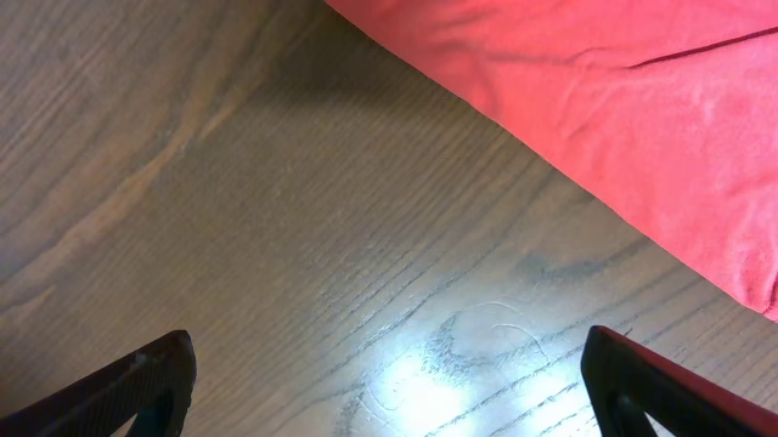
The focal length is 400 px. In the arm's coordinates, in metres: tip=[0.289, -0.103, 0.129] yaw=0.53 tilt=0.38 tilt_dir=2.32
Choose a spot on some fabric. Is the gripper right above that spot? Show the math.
Fabric: at (627, 84)
Where the gripper would land: (406, 262)
Offset right in the image ≈ 0.119 m
Offset up in the image ≈ 0.100 m
Image right, in the arm's axes = (cos(yaw), sin(yaw)) = (cos(0.53), sin(0.53)) = (0.863, 0.506)
Image up, in the arm's axes = (-sin(yaw), cos(yaw)) = (-0.506, 0.863)
Move = offset right * image right + offset up * image up = 0.119 * (0.863, 0.506) + 0.100 * (-0.506, 0.863) = (0.052, 0.147) m
New position = tip + move = (0.289, -0.103) + (0.052, 0.147) = (0.341, 0.044) m
Length of the move = sqrt(0.052^2 + 0.147^2) = 0.156 m
Lined up (within 0.02 m)? 0.156 >= 0.02, so no
